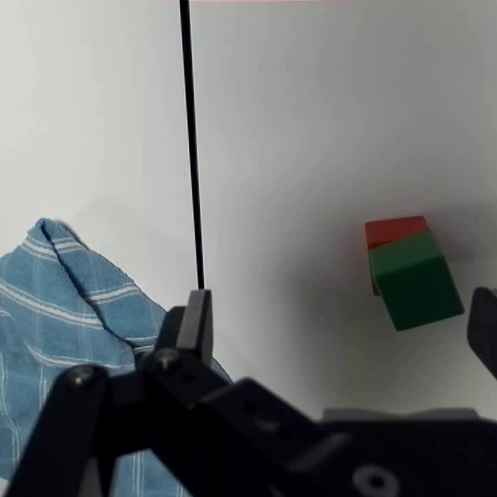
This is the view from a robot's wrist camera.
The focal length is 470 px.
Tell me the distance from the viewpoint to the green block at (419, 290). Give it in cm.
Somewhere near 32.9 cm.

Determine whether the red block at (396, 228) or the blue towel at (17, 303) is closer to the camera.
the red block

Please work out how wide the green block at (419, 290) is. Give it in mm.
Roughly 48 mm.

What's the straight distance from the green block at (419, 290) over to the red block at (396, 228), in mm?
They're about 81 mm apart.

